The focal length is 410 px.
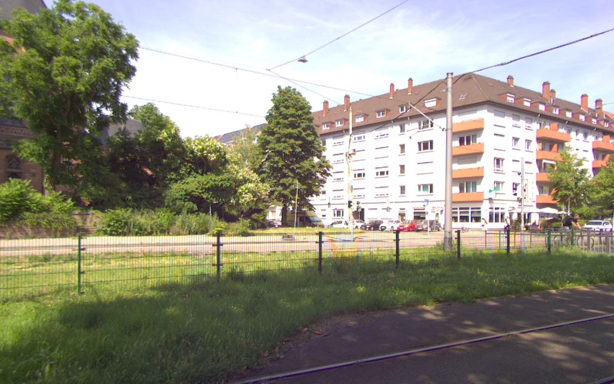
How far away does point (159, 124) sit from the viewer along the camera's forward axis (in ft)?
115

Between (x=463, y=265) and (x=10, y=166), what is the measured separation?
43.0 metres

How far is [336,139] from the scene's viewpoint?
7165 cm

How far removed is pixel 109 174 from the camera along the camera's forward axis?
33443 mm

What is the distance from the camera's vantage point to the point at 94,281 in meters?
8.70

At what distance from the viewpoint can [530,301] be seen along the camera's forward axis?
7281 mm

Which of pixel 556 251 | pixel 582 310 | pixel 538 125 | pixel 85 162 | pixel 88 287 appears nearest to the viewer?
pixel 582 310

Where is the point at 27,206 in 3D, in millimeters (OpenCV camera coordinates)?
(-17468, 868, 24590)

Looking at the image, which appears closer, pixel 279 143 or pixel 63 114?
pixel 63 114

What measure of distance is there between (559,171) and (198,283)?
4558cm

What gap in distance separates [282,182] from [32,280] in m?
40.9

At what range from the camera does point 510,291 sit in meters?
7.98

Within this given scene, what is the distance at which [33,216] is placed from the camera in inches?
964

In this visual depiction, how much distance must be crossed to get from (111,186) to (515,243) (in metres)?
29.7

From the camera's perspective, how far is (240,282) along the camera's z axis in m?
8.33

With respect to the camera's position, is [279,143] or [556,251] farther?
[279,143]

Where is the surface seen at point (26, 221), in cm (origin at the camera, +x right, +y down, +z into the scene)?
(-1733, 176, 2428)

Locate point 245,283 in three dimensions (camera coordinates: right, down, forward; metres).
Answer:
(-1.26, 1.81, 8.25)

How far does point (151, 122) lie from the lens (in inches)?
1407

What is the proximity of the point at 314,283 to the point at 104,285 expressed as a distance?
4166 millimetres

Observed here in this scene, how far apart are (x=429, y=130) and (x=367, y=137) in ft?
33.3

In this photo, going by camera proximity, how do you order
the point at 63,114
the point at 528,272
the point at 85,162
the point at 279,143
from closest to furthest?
the point at 528,272, the point at 63,114, the point at 85,162, the point at 279,143

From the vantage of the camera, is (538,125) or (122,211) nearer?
(122,211)
